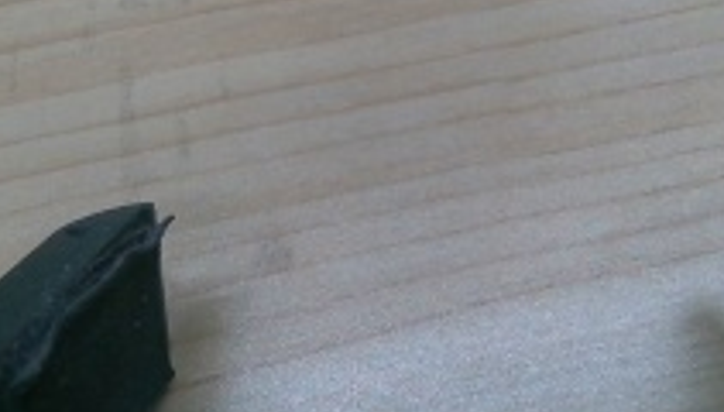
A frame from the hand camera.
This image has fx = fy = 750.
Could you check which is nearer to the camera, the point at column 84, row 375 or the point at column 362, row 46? the point at column 84, row 375
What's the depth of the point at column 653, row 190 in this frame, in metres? about 0.12 meters
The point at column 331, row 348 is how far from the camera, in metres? about 0.11 meters
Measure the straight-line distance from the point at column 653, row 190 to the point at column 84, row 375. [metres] about 0.09 meters
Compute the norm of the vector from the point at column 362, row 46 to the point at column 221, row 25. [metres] about 0.03 meters
